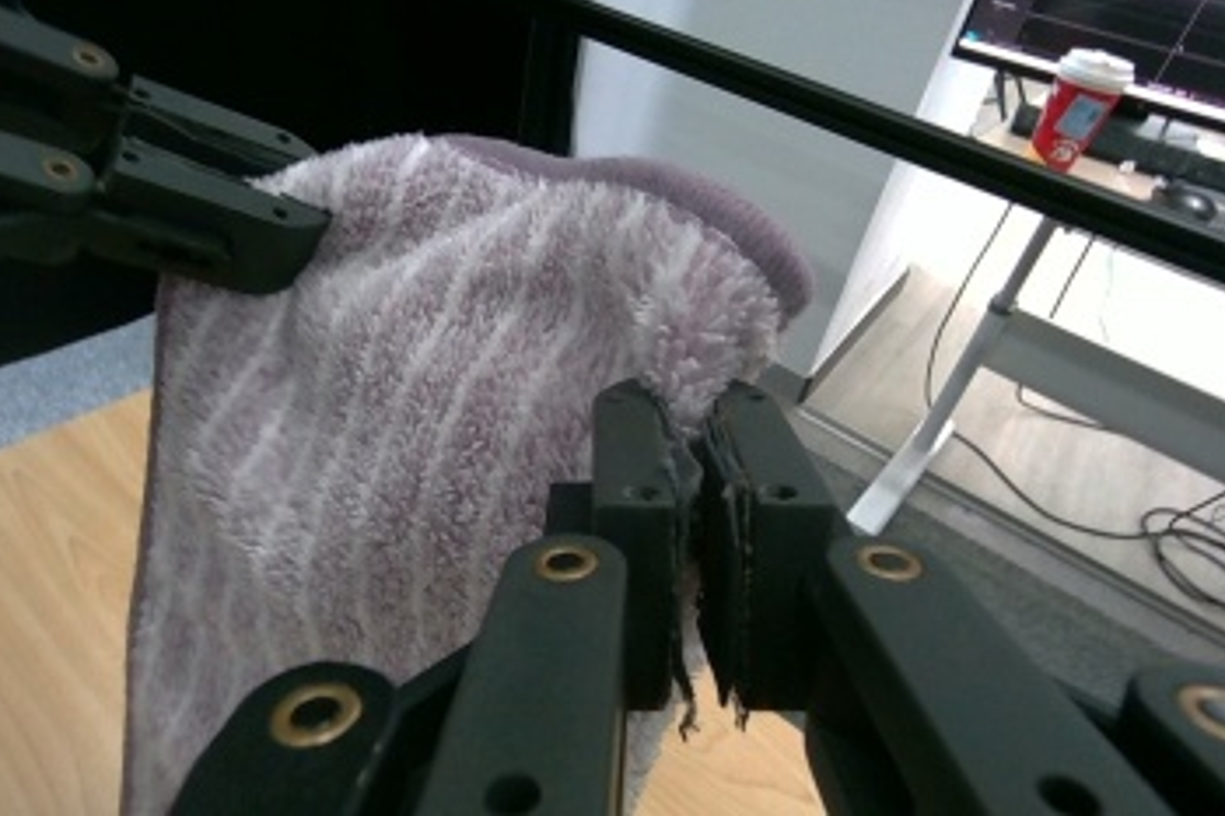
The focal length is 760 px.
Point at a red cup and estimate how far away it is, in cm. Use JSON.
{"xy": [1076, 106], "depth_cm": 95.9}
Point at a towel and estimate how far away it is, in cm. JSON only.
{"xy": [400, 450], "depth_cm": 14.7}
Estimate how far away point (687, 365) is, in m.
0.103
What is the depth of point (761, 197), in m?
1.551
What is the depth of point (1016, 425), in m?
1.870
